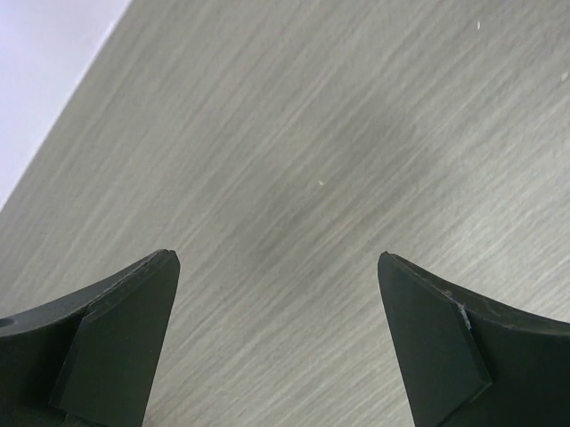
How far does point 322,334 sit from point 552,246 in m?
0.178

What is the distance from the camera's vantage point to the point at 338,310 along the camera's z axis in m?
0.286

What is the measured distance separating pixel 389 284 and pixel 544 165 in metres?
0.173

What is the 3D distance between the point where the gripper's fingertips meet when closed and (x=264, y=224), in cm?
15.7

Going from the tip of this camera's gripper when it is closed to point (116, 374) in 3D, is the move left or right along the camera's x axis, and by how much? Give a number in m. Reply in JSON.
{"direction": "left", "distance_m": 0.042}

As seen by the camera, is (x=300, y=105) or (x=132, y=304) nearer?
(x=132, y=304)

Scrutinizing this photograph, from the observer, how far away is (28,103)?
1.163ft

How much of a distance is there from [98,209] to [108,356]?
0.325m

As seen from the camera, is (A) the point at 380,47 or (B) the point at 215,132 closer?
(A) the point at 380,47

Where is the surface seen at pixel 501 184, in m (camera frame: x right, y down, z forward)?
(0.149, -0.021, 0.239)

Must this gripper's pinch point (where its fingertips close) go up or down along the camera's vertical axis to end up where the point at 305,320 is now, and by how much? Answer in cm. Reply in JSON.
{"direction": "down", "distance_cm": 7.1}

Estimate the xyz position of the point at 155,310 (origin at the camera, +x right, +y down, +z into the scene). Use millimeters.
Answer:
(-46, 33, 122)

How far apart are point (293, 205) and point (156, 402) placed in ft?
0.837

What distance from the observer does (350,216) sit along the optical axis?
0.278 m

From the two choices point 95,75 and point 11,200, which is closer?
point 95,75

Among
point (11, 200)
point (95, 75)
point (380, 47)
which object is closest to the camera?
point (380, 47)

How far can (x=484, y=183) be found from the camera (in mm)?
243

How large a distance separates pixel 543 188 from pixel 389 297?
170 millimetres

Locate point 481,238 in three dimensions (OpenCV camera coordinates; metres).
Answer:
(0.139, 0.017, 0.246)

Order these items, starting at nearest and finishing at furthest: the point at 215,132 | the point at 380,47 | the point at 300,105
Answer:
the point at 380,47 → the point at 300,105 → the point at 215,132

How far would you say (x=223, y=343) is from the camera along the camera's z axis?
1.071 ft

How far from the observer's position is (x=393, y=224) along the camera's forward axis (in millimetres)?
267

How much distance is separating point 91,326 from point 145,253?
0.948 ft

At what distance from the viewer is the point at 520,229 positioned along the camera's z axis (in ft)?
0.778

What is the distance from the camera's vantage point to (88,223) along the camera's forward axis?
37.9cm

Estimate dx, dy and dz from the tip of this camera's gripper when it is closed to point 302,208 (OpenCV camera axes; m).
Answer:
(0.017, -0.024, 0.142)

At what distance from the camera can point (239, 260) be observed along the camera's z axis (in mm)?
316
